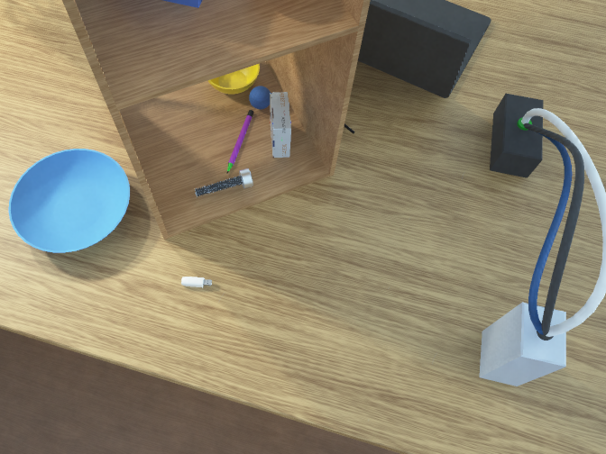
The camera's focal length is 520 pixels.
the pen at (240,140) z-depth ... 89cm
straight-line distance the box at (280,124) to the pen at (240,140) ... 10cm
depth reading for the surface at (247,141) ... 90cm
camera range to the ball at (260,97) ... 90cm
Distance (the ball at (260,97), the bowl at (68,200)) ... 36cm
closer one (the box at (280,124), the surface at (137,4)) ... the surface at (137,4)
